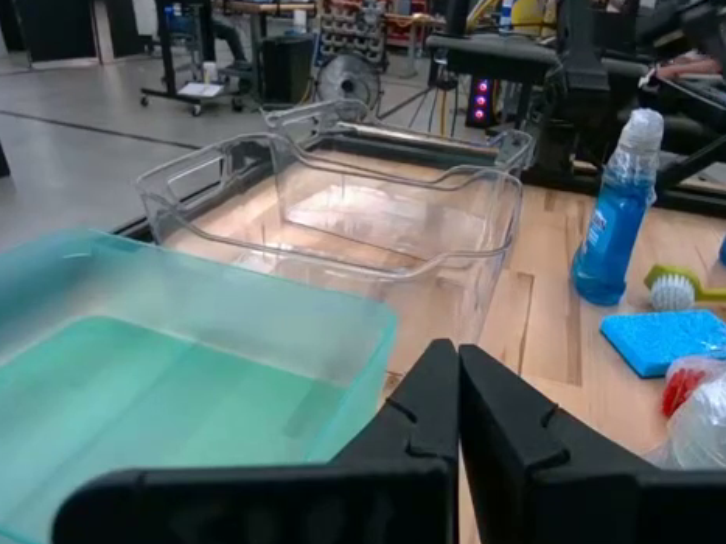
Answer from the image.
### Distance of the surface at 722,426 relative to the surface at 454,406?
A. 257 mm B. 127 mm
A

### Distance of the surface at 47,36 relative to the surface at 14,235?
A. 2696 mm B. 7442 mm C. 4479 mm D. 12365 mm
A

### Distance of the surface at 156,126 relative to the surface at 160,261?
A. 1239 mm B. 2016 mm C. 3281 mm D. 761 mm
C

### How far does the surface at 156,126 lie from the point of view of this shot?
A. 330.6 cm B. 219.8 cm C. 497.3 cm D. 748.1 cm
A

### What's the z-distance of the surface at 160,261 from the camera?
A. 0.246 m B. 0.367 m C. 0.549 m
B

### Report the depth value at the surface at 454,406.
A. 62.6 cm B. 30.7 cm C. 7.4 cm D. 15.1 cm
C

